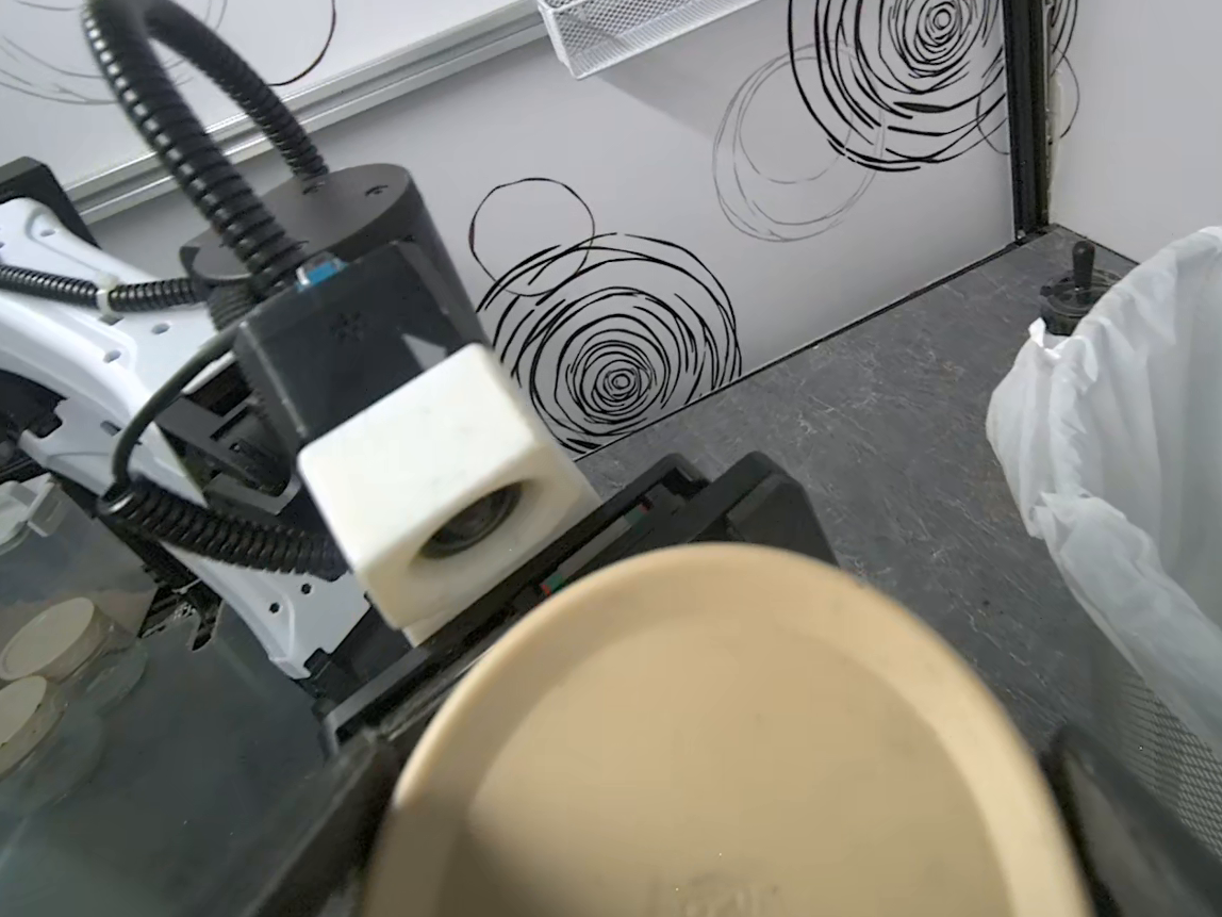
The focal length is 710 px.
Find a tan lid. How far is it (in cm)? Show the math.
Location: (721, 796)
Edges: (403, 773), (1040, 773)
Apparent size = 1040 − 403 = 637 px
Real size ≈ 7.4 cm
Depth = focal length × real size / apparent size = 710 × 7.4 / 637 = 8.2 cm
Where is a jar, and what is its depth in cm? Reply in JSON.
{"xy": [68, 644], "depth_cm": 64.6}
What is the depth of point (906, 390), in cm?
70.4
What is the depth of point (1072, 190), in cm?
84.1
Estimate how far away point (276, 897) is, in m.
0.069
